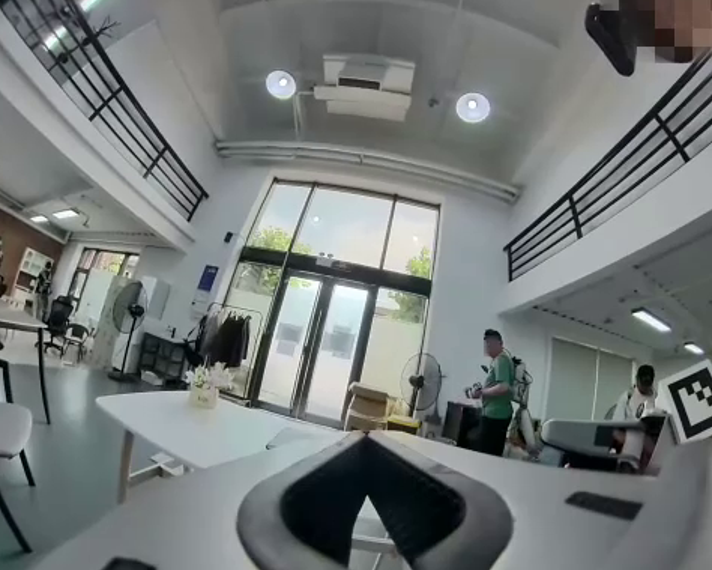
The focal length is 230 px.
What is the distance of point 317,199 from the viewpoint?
455.0 centimetres

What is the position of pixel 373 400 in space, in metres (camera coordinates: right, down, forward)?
(0.225, 1.531, 2.746)

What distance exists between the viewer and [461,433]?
212.8 cm

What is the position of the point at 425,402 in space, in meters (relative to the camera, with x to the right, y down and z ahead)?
(0.987, 1.631, 2.821)

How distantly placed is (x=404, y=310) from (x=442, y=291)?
0.698 m

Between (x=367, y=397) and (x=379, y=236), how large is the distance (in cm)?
281.8

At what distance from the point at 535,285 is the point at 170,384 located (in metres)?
5.596

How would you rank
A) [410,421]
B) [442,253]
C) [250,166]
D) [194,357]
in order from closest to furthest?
[410,421] < [194,357] < [442,253] < [250,166]

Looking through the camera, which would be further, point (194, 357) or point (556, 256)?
point (194, 357)

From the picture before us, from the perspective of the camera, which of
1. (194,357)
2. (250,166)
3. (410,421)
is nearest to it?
(410,421)

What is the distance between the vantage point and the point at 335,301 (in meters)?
3.790

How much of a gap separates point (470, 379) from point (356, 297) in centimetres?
225.8

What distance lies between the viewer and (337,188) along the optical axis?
462.0cm

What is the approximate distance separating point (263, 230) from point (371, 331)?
283.3 centimetres

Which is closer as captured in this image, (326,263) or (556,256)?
(556,256)

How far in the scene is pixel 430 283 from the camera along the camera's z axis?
383.9cm

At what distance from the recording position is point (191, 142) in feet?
11.444

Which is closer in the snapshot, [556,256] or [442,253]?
[556,256]

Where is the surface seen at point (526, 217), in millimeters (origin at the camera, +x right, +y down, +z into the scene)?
(2931, -1279, 3392)

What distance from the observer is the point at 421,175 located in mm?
4221

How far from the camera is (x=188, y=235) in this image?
374.5 cm

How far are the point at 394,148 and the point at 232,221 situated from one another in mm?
3438

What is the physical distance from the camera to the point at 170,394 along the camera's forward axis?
74.7cm
